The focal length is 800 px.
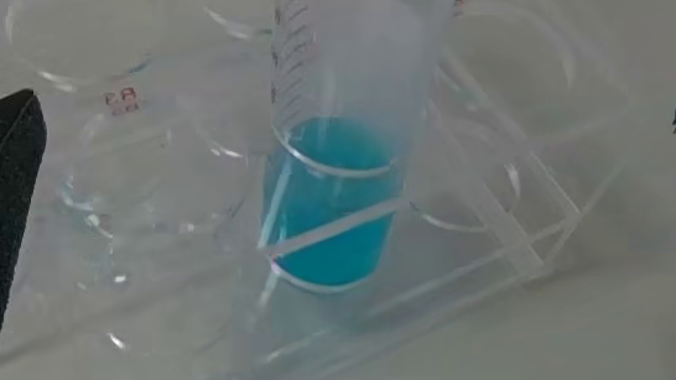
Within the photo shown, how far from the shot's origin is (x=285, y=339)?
20.5 centimetres

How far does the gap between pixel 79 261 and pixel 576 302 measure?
13.5 cm

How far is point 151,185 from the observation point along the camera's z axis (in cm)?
21.6

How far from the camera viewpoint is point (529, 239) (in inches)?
9.29

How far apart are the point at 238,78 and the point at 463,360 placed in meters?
0.105

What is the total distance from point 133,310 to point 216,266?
24 millimetres

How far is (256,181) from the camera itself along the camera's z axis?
0.223 meters

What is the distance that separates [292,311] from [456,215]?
5.8 cm

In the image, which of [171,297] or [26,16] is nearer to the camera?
[171,297]

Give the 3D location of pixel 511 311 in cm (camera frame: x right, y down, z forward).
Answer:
(4.7, 3.3, 22.3)

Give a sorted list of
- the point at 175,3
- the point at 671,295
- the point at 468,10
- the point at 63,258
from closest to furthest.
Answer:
the point at 63,258 → the point at 671,295 → the point at 175,3 → the point at 468,10

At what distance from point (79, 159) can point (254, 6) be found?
0.083 meters

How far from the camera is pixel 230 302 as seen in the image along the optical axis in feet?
0.672

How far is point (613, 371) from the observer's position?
0.715 feet

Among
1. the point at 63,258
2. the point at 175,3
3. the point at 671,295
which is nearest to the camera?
the point at 63,258

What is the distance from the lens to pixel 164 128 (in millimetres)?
227

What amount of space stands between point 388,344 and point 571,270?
0.061 m

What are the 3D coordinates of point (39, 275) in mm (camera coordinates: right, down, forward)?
(-74, 21, 195)

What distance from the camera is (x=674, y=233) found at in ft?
0.812

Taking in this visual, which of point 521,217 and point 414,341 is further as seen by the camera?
point 521,217

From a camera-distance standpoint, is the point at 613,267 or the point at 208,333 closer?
the point at 208,333

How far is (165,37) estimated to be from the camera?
0.249m

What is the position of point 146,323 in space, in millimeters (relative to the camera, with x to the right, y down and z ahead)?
(-47, 33, 196)
